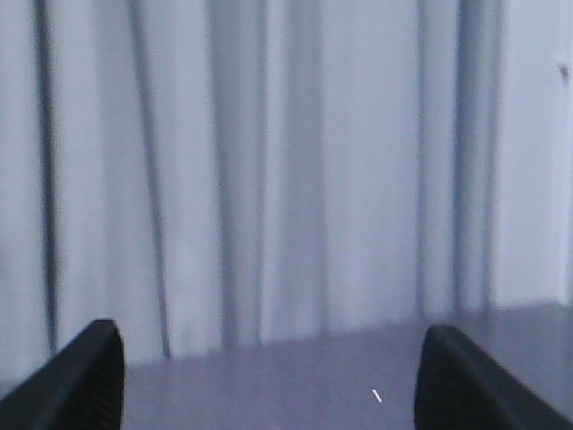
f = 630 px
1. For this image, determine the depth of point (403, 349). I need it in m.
Approximately 0.781 m.
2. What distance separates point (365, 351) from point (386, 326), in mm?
Approximately 102 mm.
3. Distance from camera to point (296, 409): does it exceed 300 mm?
Yes.
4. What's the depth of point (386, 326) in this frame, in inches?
Approximately 33.9 in.
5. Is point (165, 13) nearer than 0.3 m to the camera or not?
No.
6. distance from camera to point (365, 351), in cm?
Approximately 76.7 cm.
